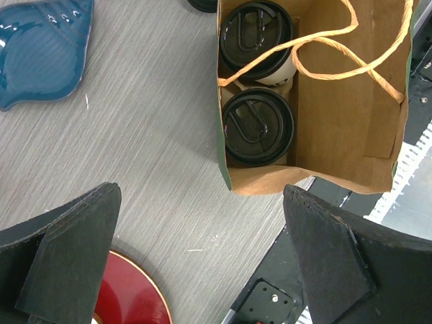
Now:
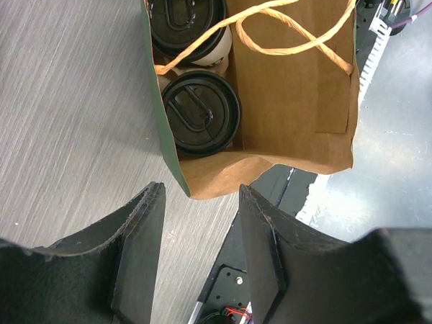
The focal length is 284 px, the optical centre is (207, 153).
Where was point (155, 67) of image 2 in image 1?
[218, 79]
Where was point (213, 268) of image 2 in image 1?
[250, 280]
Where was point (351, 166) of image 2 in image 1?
[389, 190]
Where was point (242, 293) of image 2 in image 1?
[276, 311]
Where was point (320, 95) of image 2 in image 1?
[371, 121]
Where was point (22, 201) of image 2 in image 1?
[96, 183]
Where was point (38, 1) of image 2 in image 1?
[136, 20]
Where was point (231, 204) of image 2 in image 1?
[277, 221]
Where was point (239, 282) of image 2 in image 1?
[274, 300]
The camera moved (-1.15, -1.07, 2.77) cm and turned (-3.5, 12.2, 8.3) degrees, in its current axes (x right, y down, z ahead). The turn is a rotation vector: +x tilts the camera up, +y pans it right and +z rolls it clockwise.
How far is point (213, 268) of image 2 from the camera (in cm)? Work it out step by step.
In image 1: (250, 280)
Lens distortion: small
Without the rotation = (250, 280) rotated by (3.5, -12.2, -8.3) degrees = (205, 255)
Disparity in y = 255 - 268 = -13 px
Pixels from centre = 255 - 153 = 102 px
Depth = (focal length * move down - pixels from centre * move ahead) / disparity = (284 * (-1.07) - 102 * 2.77) / (-13) = (-303.88 - 282.54) / (-13) = -586.42 / (-13) = 45.1 cm
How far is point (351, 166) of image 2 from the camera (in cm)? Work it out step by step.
In image 1: (389, 190)
Lens distortion: small
Without the rotation = (389, 190) rotated by (3.5, -12.2, -8.3) degrees = (314, 150)
Disparity in x = 314 - 351 = -37 px
Pixels from centre = 314 - 207 = 107 px
Depth = (focal length * move right - pixels from centre * move ahead) / disparity = (284 * (-1.15) - 107 * 2.77) / (-37) = (-326.6 - 296.39) / (-37) = -622.99 / (-37) = 16.8 cm
